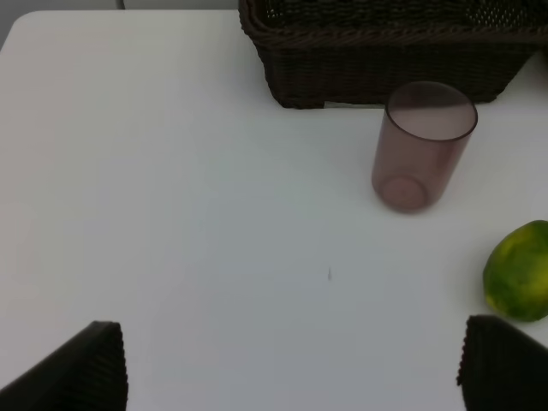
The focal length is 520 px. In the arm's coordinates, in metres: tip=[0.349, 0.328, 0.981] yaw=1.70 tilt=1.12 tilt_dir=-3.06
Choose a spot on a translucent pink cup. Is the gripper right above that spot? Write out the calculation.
Translucent pink cup: pixel (421, 145)
Spot straight below the gripper: below the picture
Gap right in the picture ≈ 0.113 m
Gap up in the picture ≈ 0.218 m
Picture right, in the arm's axes = (cos(yaw), sin(yaw)) = (cos(1.70), sin(1.70)) = (-0.129, 0.992)
Picture up, in the arm's axes = (-sin(yaw), cos(yaw)) = (-0.992, -0.129)
Move = gap right × picture right + gap up × picture up = 0.113 × (-0.129, 0.992) + 0.218 × (-0.992, -0.129) = (-0.231, 0.084) m
Goal = tip + move = (0.349, 0.328) + (-0.231, 0.084) = (0.118, 0.412) m
Length of the move = √((-0.231)² + 0.084²) = 0.246 m
Lined up (within 0.02 m)? 0.246 ≥ 0.02, so no
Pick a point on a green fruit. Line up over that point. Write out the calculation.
Green fruit: pixel (518, 272)
Spot straight below the gripper: below the picture
Gap right in the picture ≈ 0.172 m
Gap up in the picture ≈ 0.135 m
Picture right, in the arm's axes = (cos(yaw), sin(yaw)) = (cos(1.70), sin(1.70)) = (-0.129, 0.992)
Picture up, in the arm's axes = (-sin(yaw), cos(yaw)) = (-0.992, -0.129)
Move = gap right × picture right + gap up × picture up = 0.172 × (-0.129, 0.992) + 0.135 × (-0.992, -0.129) = (-0.156, 0.153) m
Goal = tip + move = (0.349, 0.328) + (-0.156, 0.153) = (0.193, 0.481) m
Length of the move = √((-0.156)² + 0.153²) = 0.219 m
Lined up to begin with (within 0.02 m)? 0.219 ≥ 0.02, so no
